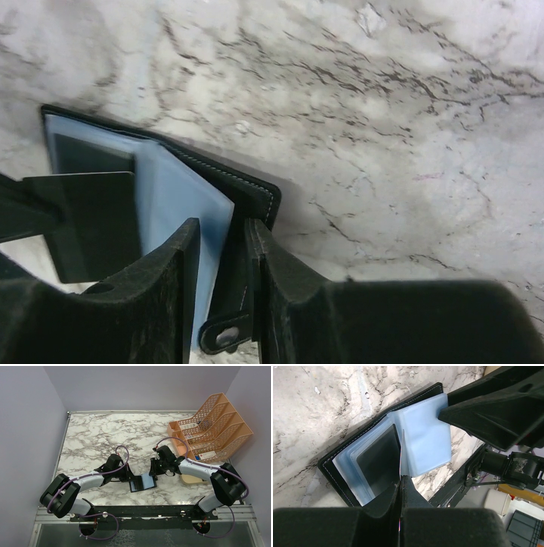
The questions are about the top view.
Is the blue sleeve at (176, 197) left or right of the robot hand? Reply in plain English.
To line up with the blue sleeve at (176, 197), the gripper must shift left.
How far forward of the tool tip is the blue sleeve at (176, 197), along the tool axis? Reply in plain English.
The fingertips would draw even with the blue sleeve at (176, 197) after a forward move of 22 millimetres.
